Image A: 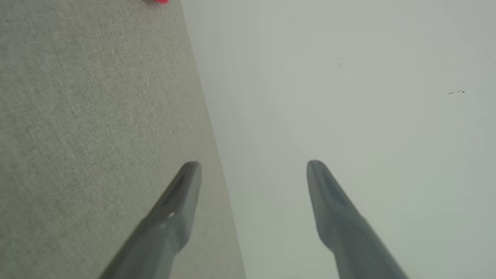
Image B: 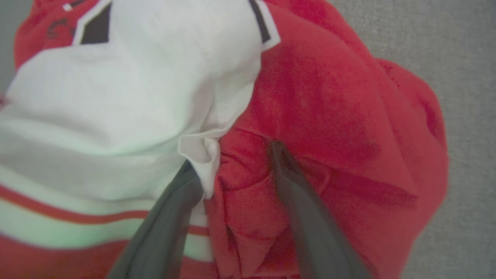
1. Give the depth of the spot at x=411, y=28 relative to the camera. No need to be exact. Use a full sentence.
The camera is separated from the spot at x=411, y=28 by 10 cm.
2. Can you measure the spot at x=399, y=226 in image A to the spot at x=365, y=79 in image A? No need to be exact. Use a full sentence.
The spot at x=399, y=226 in image A and the spot at x=365, y=79 in image A are 44 cm apart.
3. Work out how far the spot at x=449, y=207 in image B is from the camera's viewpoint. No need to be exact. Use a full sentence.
The distance from the camera to the spot at x=449, y=207 in image B is 9 cm.
